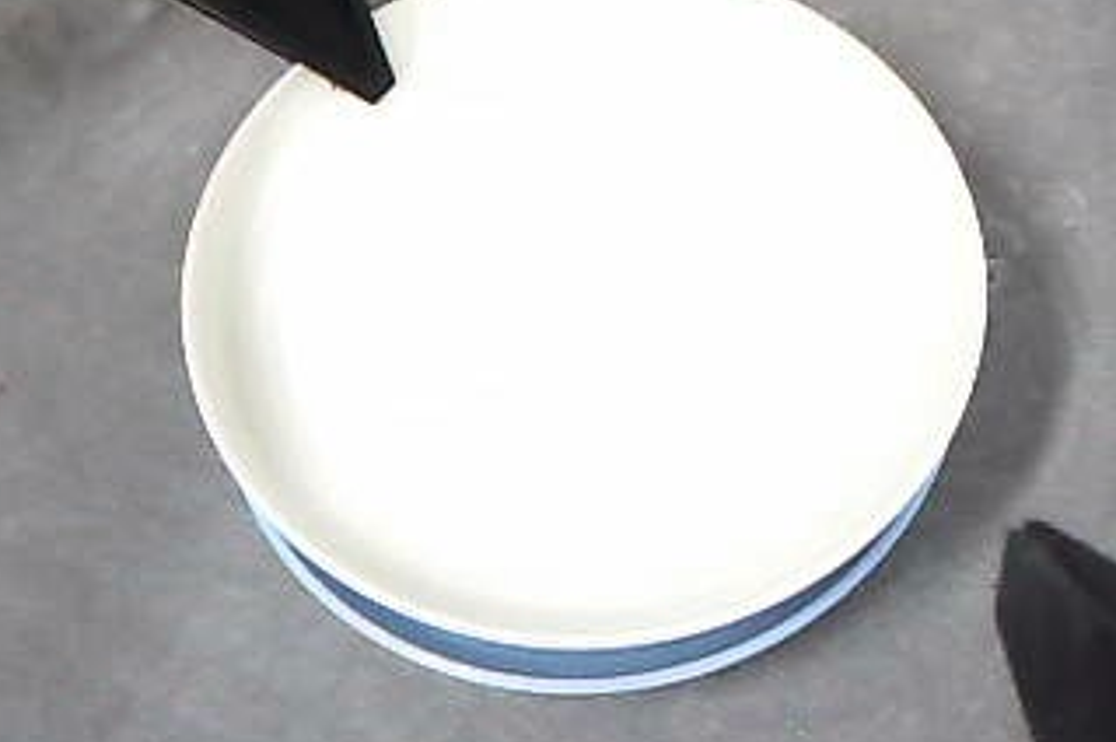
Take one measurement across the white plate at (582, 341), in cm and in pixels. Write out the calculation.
Physical size ≈ 20.3 cm
Edges: (183, 304), (981, 304)
Size in pixels = 981 - 183 = 798 px
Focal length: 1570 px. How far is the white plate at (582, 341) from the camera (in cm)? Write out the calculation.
Distance from the camera = focal length × physical size / size in pixels = 1570 × 20.3 / 798 = 39.9 cm
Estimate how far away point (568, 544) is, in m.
0.391
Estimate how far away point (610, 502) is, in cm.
39.5
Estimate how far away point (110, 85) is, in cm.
53.4
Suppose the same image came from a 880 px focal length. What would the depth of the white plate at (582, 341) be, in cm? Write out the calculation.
Distance from the camera = focal length × physical size / size in pixels = 880 × 20.3 / 798 = 22.4 cm
